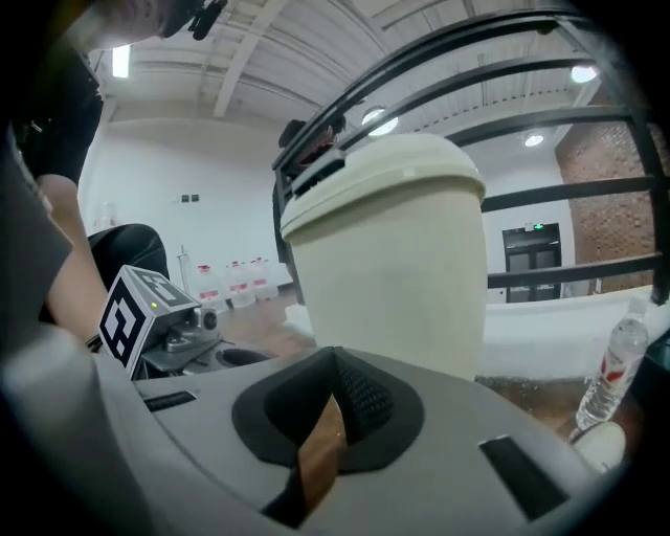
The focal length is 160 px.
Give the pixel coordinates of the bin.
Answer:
(393,263)

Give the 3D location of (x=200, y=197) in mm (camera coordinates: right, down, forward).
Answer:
(-1897, -973, 1751)

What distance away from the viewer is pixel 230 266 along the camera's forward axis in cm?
193.9

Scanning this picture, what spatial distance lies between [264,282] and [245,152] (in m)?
2.240

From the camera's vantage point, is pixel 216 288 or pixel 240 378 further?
pixel 216 288

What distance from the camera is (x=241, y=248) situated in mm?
2070

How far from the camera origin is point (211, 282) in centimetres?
174.7

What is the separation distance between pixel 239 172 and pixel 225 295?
1.921 meters

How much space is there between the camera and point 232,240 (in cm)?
201.2

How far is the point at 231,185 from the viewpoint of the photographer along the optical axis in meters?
2.037

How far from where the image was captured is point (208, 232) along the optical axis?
1814mm

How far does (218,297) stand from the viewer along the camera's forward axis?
1.756m

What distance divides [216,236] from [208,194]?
2.148ft

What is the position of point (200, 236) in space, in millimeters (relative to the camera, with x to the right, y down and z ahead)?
(-1793, -399, 1738)

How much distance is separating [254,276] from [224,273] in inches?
16.51

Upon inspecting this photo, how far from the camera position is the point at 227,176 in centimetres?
199.5
